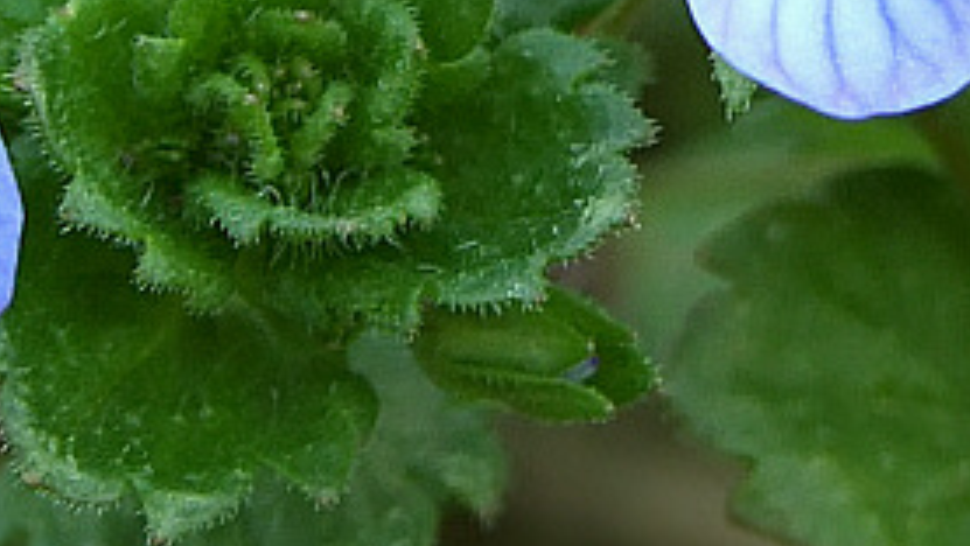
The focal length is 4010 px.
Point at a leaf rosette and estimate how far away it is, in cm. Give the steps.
Pixel: (320, 106)
Endpoints: (26, 64), (614, 141)
Span in pixels = sqrt((614 - 26)^2 + (141 - 64)^2) = 593 px
Real span ≈ 1.0 cm
Distance from the camera = focal length * real span / span in pixels = 4010 * 1.0 / 593 = 6.8 cm
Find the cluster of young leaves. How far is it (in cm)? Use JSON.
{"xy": [267, 173], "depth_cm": 6.8}
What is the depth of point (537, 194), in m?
0.069
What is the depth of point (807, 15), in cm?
6.7
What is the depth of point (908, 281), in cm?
8.0
